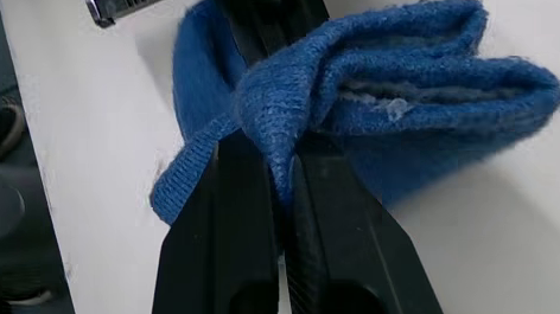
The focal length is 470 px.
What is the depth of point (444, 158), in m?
0.11
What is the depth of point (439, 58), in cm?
9.8
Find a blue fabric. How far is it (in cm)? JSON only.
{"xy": [392, 81], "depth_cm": 9.7}
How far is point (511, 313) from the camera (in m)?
0.13
